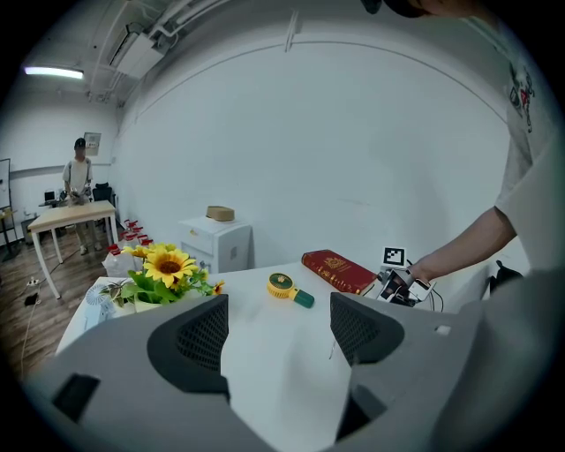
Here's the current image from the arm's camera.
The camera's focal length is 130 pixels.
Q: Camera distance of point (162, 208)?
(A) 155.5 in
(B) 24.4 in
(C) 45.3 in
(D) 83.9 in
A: C
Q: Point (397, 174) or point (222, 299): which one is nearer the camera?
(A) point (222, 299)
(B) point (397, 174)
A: A
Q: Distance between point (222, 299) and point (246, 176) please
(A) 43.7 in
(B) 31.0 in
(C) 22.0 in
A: B
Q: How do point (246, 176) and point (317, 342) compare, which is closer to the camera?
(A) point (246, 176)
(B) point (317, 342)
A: B
